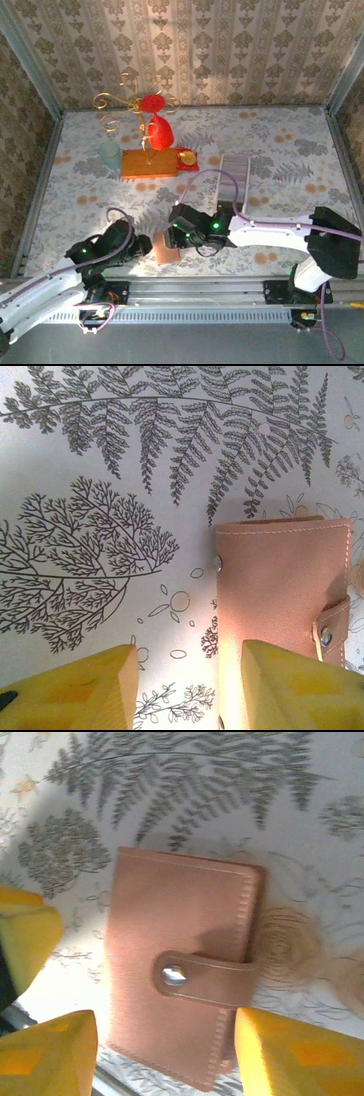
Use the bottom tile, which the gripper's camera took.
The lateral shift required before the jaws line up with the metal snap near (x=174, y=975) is 0.005 meters to the right.
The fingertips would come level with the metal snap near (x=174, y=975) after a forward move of 0.049 meters.
